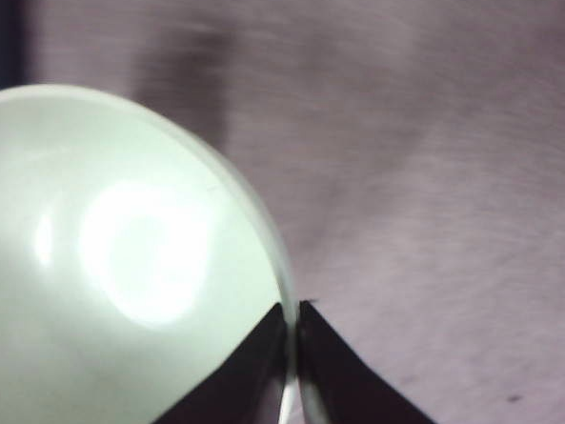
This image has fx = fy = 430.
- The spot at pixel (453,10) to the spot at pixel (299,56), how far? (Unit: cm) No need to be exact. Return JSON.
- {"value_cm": 7}
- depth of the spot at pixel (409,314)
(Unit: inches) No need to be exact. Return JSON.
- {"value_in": 9}
